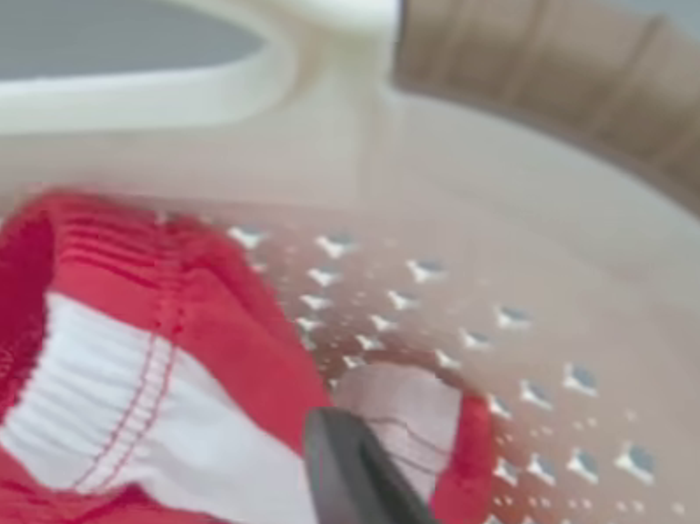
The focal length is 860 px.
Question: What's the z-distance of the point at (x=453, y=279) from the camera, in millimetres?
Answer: I'd estimate 129 millimetres.

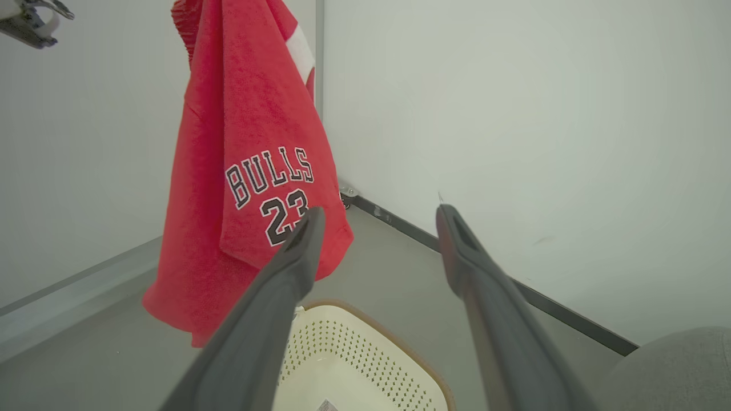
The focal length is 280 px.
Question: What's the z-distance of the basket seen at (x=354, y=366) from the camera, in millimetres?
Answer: I'd estimate 583 millimetres.

